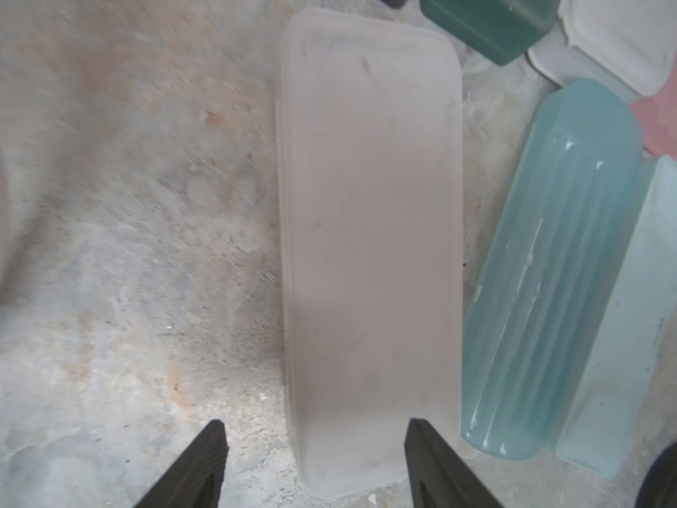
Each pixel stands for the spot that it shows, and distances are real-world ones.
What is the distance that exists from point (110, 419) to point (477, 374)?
19.6 centimetres

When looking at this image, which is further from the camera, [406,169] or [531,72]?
[531,72]

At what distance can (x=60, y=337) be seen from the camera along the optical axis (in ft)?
0.371

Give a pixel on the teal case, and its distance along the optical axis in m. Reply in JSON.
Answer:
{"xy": [550, 273], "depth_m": 0.187}

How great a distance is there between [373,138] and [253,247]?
0.074m

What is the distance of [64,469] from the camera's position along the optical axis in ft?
0.372

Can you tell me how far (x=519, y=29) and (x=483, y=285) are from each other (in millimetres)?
131

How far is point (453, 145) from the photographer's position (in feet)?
0.477

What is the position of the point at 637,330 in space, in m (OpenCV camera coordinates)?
(0.198, 0.048, 0.204)

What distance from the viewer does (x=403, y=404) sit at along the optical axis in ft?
0.448

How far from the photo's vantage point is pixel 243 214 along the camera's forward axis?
0.138 m

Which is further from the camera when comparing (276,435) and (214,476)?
(276,435)

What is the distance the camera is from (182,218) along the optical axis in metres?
0.129

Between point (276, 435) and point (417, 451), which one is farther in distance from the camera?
point (276, 435)

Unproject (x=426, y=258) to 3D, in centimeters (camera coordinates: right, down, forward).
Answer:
(4.2, 0.2, 14.1)

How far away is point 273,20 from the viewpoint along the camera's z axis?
5.58 inches

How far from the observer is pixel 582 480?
227mm

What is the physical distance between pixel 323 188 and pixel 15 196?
127 mm
